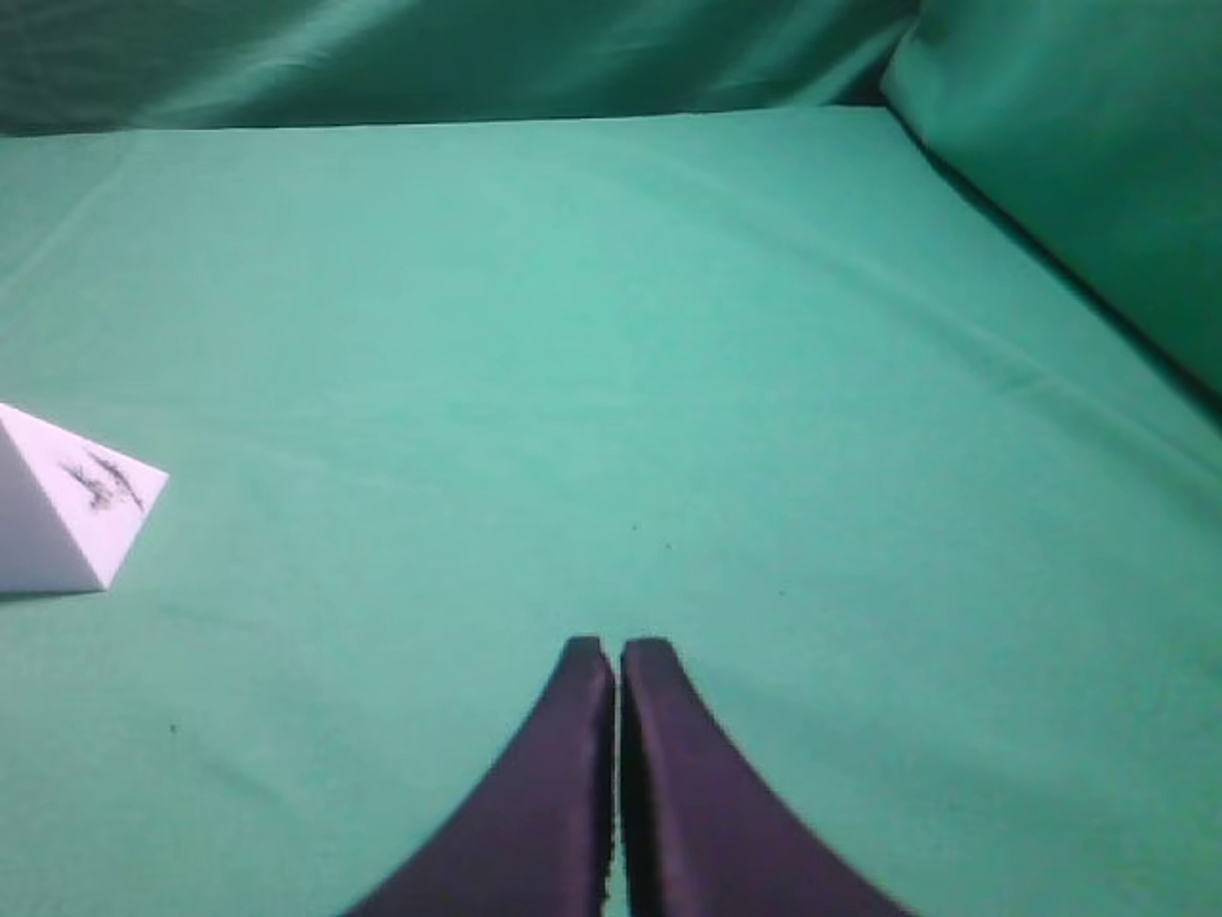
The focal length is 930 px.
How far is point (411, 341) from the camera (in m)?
0.431
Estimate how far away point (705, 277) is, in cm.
47.1
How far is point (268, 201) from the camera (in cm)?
56.4
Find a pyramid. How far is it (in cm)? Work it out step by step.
Pixel: (79, 501)
Edges: (84, 440), (84, 591)
Apparent size = 591 - 440 = 151 px
True size: about 5.1 cm
Distance = focal length * true size / apparent size = 930 * 5.1 / 151 = 31.4 cm
